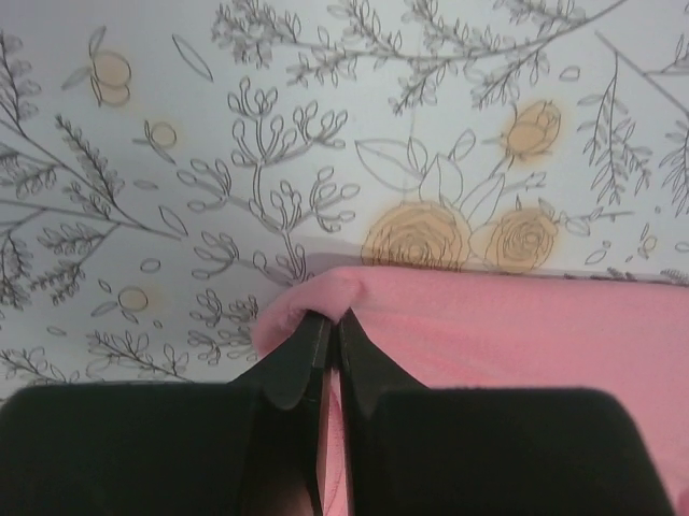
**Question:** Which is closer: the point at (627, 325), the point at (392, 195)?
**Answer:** point at (392, 195)

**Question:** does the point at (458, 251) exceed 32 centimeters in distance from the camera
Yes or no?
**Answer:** no

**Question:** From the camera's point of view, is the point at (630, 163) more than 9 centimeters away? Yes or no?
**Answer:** yes

